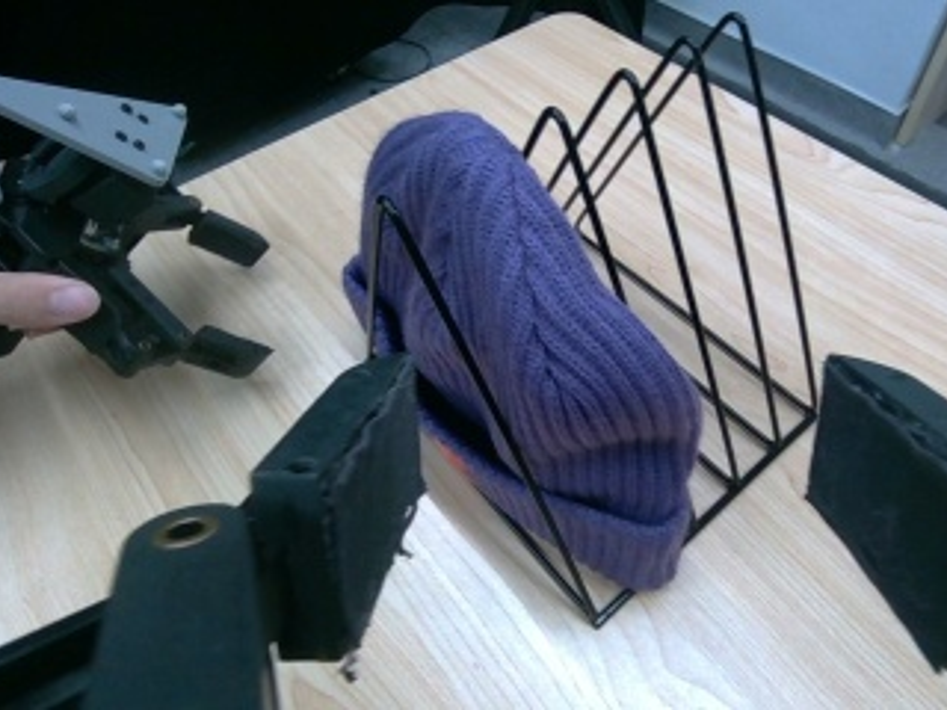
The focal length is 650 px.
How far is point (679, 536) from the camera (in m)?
0.25
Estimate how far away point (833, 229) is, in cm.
41.8
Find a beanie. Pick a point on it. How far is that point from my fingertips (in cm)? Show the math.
Where the fingertips would meet: at (612, 392), depth ≈ 11.2 cm
Beanie: at (596, 391), depth ≈ 18.8 cm
Forward = object depth - fingertip depth = 18.8 - 11.2 = 7.6 cm
Right of the fingertips ≈ 0.1 cm
Down from the fingertips ≈ 0.4 cm
Straight-line distance = sqrt(forward^2 + right^2 + down^2) = sqrt(7.6^2 + 0.1^2 + 0.4^2) = 7.6 cm
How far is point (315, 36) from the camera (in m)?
1.41
